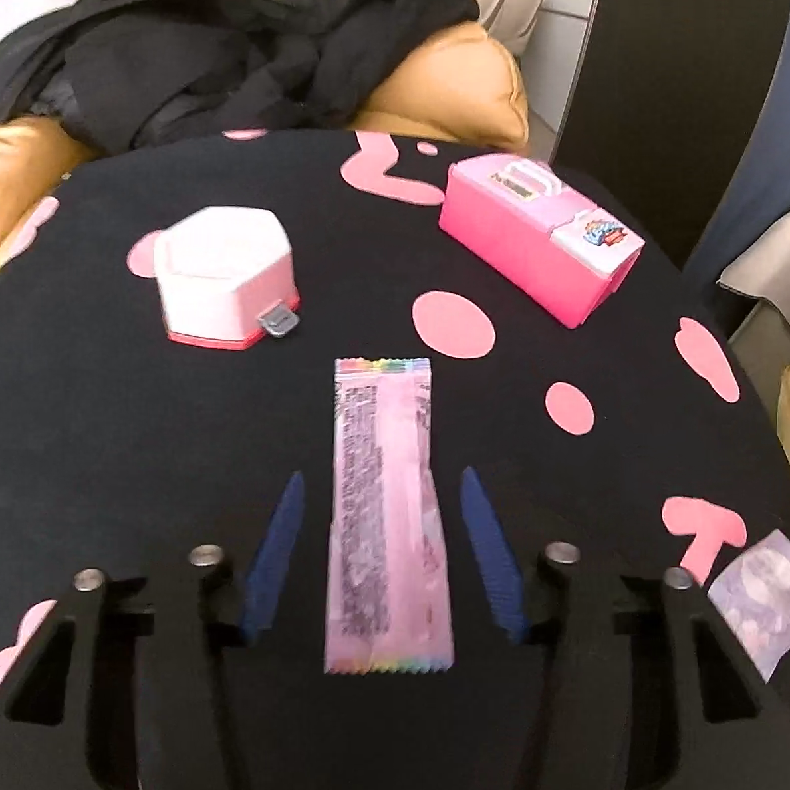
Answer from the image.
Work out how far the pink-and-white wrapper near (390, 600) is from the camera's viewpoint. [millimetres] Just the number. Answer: 116
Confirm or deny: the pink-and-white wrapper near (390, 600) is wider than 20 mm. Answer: Yes
